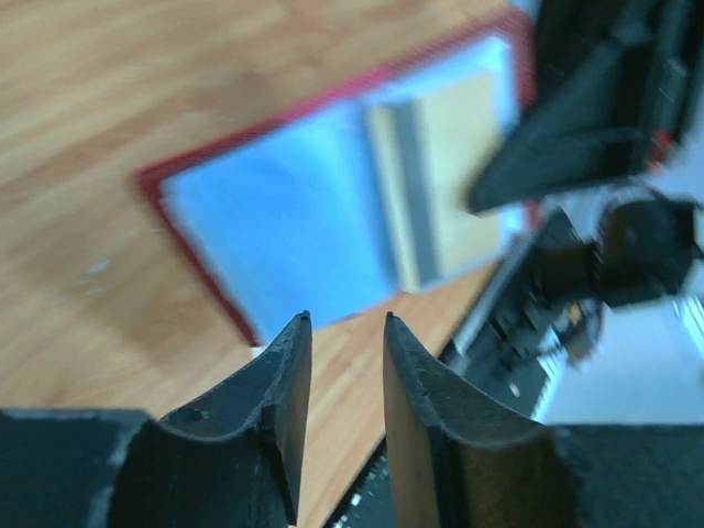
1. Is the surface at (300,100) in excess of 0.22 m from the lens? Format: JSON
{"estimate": true}
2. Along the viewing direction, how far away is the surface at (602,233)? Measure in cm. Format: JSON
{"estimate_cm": 42.7}
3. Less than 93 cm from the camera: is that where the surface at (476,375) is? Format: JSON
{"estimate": true}
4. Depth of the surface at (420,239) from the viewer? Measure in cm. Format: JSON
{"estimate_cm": 20.2}
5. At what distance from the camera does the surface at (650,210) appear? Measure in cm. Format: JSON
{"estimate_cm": 40.2}
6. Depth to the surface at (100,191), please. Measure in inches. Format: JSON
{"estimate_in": 10.5}
